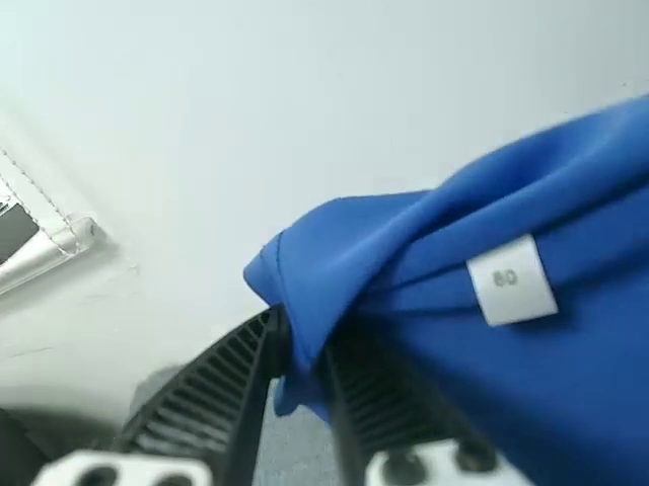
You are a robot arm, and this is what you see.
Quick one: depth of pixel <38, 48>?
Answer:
Looks like 45.4 centimetres.
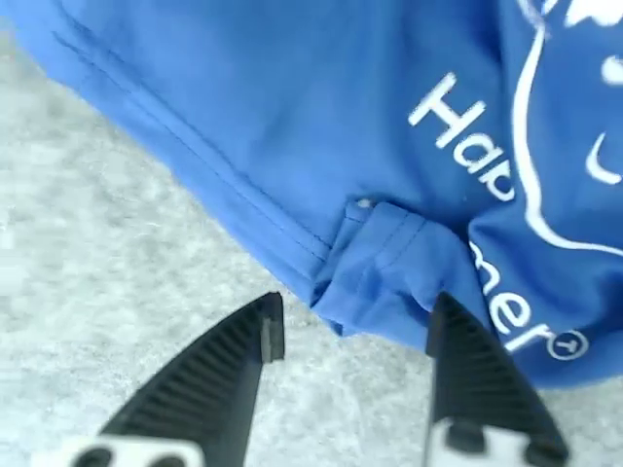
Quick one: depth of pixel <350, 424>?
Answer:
Looks like 21.9 centimetres.
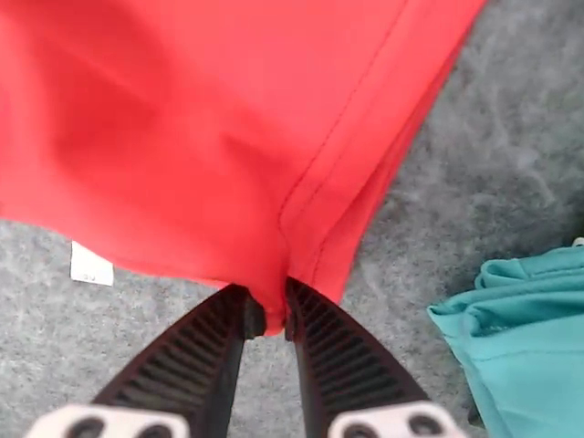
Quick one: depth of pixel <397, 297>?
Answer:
Looks like 15.4 centimetres.
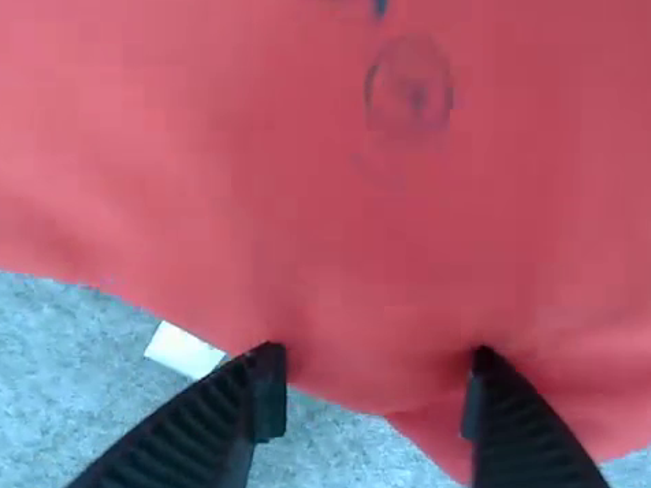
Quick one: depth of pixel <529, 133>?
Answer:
Looks like 13.8 centimetres.
